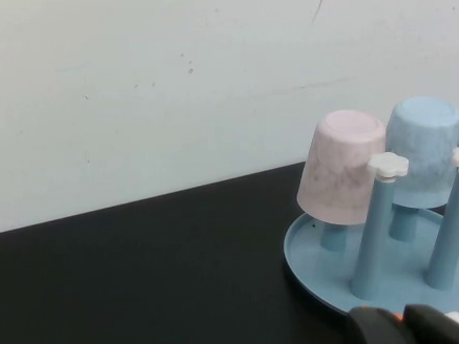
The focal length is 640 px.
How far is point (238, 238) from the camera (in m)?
0.67
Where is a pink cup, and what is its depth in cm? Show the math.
Position in the image: (335, 185)
Opposite edges: (326, 223), (358, 112)
Span in pixels = sqrt((358 - 326)^2 + (223 - 112)^2) = 116 px
Real span: about 10.6 cm
Depth = focal length * real span / span in pixels = 640 * 10.6 / 116 = 58.5 cm
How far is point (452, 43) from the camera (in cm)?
81.4
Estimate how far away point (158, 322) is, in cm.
56.3
